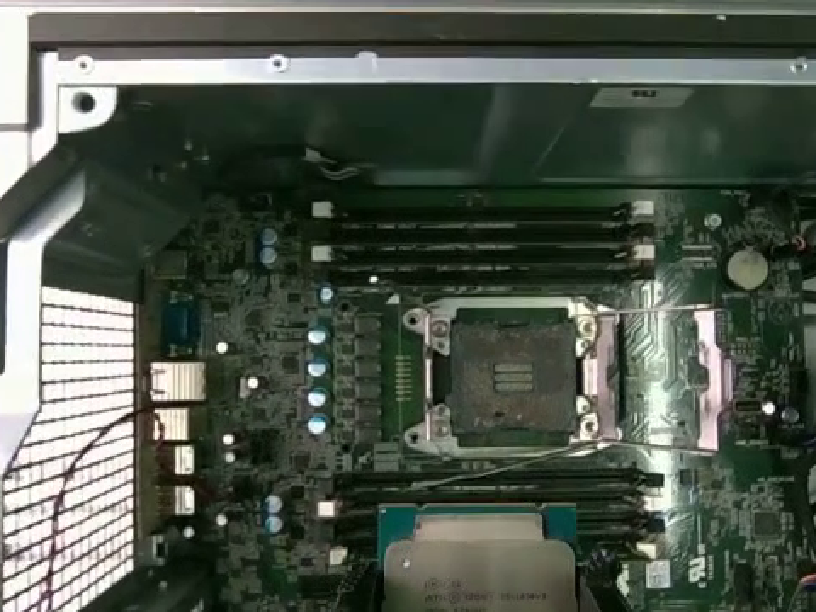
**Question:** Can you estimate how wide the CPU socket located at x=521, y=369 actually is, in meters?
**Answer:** 0.092 m

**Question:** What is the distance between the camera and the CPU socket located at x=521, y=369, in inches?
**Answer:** 12.6 in

